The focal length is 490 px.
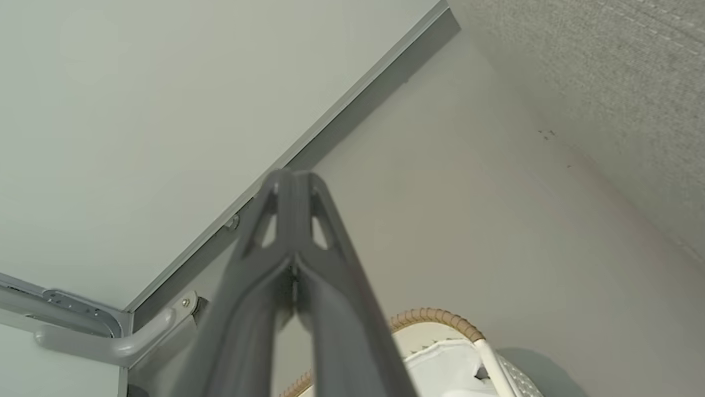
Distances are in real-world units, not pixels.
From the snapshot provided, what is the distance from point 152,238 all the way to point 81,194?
6.48 inches

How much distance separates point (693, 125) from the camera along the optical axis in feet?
0.737

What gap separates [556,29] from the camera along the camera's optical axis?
288 mm

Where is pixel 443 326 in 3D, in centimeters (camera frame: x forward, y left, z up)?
(44.9, -7.8, -11.0)

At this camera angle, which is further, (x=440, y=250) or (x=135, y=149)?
(x=135, y=149)

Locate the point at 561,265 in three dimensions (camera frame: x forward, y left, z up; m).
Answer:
(0.565, -0.221, -0.070)

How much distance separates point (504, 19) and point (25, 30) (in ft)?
2.036

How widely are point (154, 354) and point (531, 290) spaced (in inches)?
31.67

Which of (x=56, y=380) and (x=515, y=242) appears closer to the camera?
(x=515, y=242)

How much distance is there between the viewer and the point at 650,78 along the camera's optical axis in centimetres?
23.6

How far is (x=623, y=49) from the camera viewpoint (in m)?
0.246

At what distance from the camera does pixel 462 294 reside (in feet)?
2.052

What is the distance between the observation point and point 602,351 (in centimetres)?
50.4

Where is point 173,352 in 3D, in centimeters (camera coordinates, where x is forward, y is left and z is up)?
(98.7, 36.8, -31.8)

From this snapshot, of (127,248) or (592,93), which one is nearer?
(592,93)

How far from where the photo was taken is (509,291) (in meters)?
0.588

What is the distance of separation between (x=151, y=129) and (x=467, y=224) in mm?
506

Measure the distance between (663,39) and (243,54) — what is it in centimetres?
60.5

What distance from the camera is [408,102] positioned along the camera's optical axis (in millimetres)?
844

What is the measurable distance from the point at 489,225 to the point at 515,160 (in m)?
0.091

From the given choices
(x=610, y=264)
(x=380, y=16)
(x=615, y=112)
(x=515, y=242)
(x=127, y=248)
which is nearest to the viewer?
(x=615, y=112)

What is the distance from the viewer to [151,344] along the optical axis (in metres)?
0.908

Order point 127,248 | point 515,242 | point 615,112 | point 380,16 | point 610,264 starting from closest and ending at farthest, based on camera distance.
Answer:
1. point 615,112
2. point 610,264
3. point 515,242
4. point 380,16
5. point 127,248
